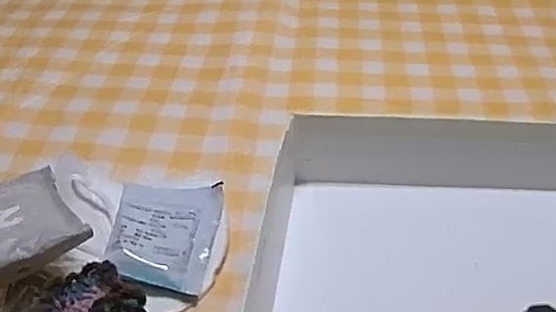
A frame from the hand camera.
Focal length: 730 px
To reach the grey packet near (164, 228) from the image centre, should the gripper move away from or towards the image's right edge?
away from
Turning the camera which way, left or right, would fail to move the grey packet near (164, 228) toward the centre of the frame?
right
